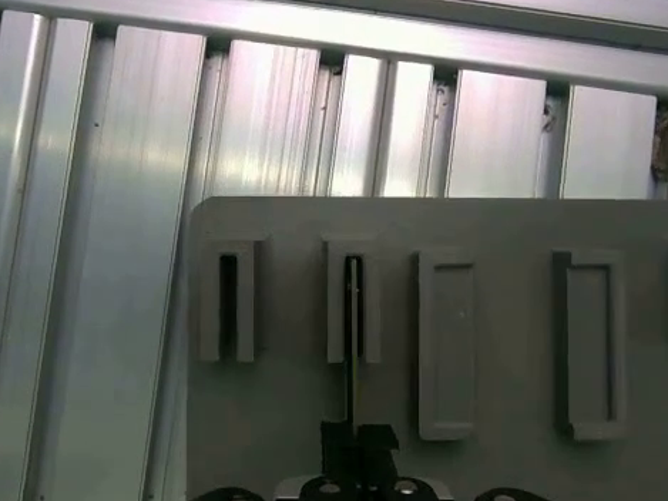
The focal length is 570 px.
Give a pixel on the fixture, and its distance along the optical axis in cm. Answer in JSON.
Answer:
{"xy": [447, 367], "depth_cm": 17.9}

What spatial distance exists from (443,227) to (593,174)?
2.27 inches

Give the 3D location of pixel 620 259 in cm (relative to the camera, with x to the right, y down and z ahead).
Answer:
(9.0, 0.3, 17.9)

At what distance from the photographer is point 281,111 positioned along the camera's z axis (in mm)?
193

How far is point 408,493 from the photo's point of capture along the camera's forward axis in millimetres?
114

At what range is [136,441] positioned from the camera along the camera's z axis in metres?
0.189

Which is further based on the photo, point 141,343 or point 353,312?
point 141,343

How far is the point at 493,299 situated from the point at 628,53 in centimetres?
10.1

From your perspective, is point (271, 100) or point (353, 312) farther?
point (271, 100)

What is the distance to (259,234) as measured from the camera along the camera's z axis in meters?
0.185

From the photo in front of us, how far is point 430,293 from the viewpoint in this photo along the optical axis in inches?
6.99

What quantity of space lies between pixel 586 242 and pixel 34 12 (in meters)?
0.204

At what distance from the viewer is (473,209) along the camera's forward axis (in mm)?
189

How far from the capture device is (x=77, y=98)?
0.189 meters

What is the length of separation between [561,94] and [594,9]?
0.032 m

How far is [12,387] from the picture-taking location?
0.615 feet

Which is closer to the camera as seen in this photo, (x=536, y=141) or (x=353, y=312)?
(x=353, y=312)

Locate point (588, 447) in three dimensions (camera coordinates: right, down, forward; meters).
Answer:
(0.083, 0.065, 0.189)

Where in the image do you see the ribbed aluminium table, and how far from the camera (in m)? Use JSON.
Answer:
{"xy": [36, 232], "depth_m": 0.189}
